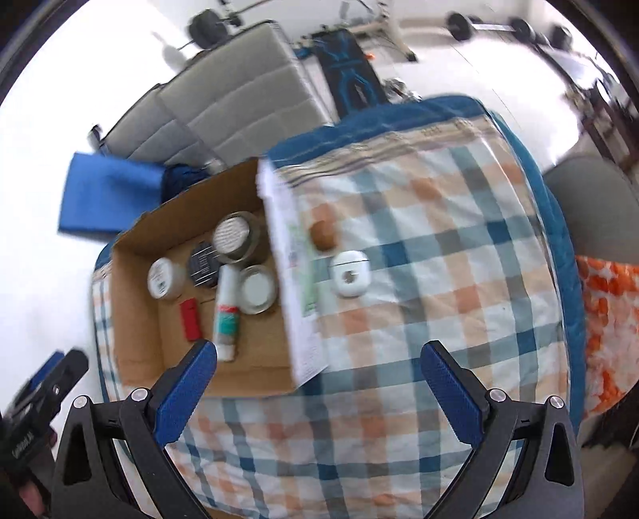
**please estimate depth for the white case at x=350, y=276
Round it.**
30 cm.

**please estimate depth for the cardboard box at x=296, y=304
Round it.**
24 cm.

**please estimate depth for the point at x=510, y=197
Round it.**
23 cm.

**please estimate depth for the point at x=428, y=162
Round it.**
27 cm.

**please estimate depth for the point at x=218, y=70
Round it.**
44 cm.

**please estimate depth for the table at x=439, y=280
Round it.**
26 cm.

